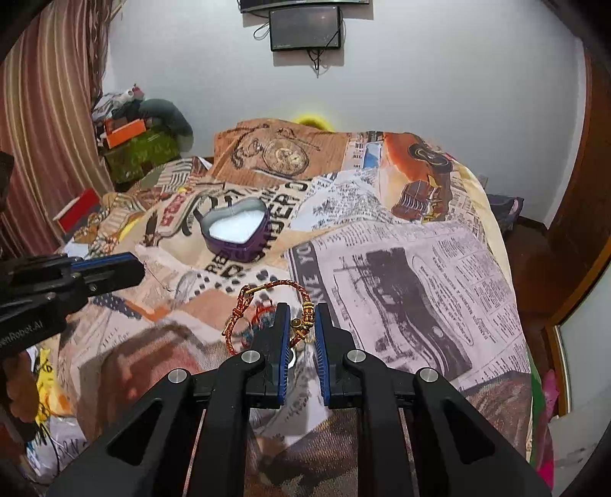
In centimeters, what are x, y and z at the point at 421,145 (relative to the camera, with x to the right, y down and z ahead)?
(38.7, -33.6, 61.2)

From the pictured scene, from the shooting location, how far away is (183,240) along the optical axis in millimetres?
338

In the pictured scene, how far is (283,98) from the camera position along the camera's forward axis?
1227 millimetres

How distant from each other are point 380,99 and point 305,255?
1318mm

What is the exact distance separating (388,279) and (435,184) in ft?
1.336

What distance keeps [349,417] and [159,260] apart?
0.306 meters

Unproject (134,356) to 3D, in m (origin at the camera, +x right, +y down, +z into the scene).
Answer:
(-0.138, 0.088, 0.150)

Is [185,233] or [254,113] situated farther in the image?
[254,113]

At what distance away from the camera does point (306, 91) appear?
3.851ft

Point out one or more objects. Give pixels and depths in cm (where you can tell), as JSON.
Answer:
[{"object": "bed", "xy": [420, 267], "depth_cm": 25.7}, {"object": "bracelet", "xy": [267, 302]}]

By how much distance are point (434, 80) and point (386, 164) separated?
93.7 centimetres

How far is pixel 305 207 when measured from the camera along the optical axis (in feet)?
1.225

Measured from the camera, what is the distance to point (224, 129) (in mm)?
1444

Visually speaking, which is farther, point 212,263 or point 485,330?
point 212,263

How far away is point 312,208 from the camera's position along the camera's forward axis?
0.368m

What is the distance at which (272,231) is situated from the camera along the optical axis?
344mm

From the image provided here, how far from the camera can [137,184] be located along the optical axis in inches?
38.86
